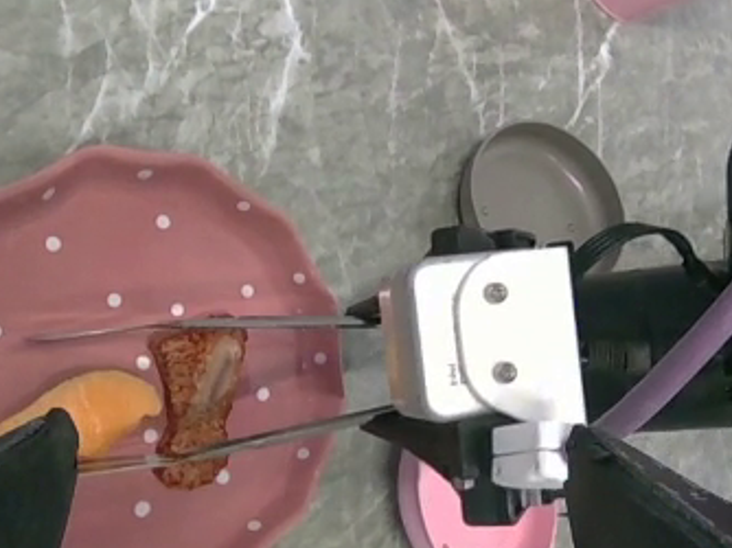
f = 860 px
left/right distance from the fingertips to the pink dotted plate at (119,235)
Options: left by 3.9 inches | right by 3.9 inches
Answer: left by 3.9 inches
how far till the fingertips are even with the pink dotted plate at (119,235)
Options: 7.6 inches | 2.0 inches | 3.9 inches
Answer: 7.6 inches
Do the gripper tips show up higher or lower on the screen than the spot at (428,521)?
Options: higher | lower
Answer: higher
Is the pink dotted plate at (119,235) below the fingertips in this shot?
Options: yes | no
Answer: no
